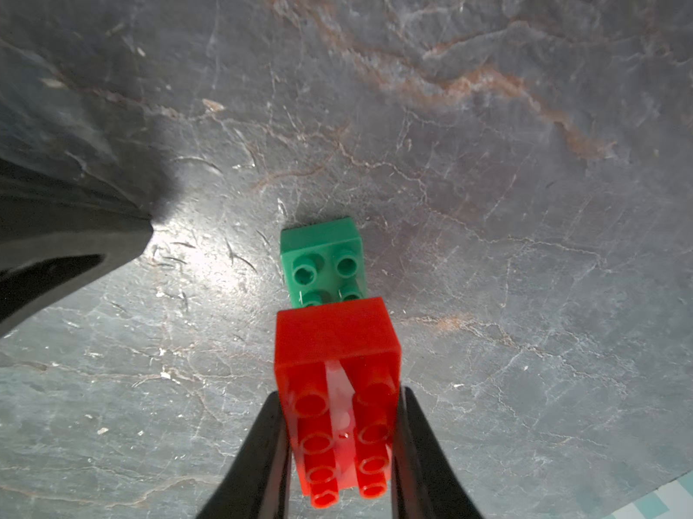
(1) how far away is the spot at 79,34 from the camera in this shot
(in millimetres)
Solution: 82
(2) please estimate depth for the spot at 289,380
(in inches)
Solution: 3
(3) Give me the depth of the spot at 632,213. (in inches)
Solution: 6
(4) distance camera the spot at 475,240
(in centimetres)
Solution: 14
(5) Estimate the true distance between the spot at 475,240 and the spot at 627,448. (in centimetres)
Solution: 31
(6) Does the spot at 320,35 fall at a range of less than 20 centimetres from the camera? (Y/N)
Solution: Y
